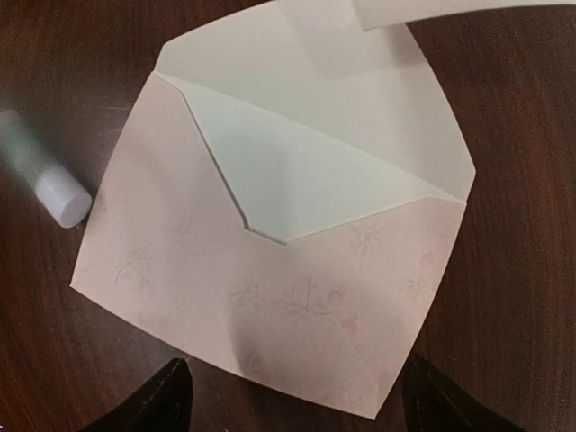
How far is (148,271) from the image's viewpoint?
0.122 metres

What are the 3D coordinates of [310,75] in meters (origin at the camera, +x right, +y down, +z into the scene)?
(0.008, -0.063, 0.128)

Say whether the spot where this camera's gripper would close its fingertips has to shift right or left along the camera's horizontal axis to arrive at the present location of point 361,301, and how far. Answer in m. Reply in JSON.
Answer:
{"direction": "right", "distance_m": 0.028}

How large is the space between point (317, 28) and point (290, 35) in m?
0.014

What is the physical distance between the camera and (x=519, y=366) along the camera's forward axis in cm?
12.5

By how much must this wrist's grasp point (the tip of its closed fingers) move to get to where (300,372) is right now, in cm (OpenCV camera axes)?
(0.2, 1.5, 3.0)

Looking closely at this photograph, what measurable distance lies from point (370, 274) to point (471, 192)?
6.3 centimetres

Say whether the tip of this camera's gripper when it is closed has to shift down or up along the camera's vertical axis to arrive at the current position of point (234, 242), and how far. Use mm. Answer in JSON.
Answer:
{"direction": "up", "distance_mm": 43}

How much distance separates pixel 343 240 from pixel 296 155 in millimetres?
41

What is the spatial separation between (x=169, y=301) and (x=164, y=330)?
0.014 meters

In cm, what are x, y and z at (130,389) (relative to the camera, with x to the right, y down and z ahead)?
(-8.0, 8.7, 11.9)

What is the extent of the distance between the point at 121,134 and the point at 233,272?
8.3cm

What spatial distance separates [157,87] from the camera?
4.97 inches

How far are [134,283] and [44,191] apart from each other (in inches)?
2.35

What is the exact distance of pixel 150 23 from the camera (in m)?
0.128

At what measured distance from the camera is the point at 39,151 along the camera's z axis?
0.110 meters

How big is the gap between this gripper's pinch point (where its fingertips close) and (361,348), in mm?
42

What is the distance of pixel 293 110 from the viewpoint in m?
0.127

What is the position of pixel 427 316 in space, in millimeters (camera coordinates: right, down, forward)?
(61, 46, 125)

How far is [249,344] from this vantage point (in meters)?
0.122

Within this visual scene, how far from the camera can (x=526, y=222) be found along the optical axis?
0.128m

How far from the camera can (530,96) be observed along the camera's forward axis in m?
0.132
